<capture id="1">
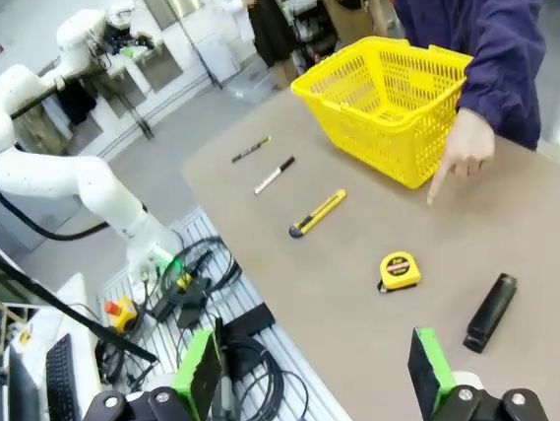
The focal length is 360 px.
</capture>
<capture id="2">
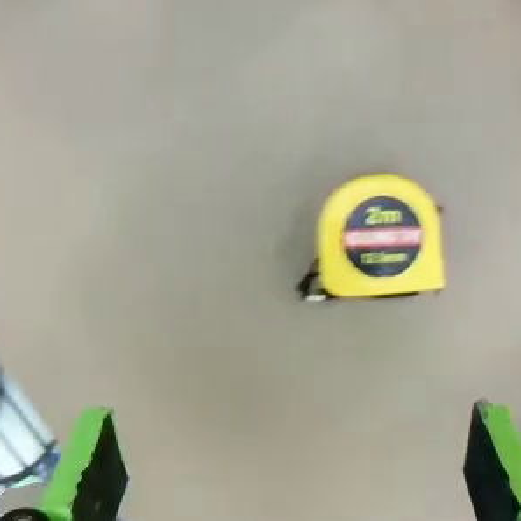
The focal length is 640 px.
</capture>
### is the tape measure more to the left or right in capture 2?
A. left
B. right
B

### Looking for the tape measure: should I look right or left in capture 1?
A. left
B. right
B

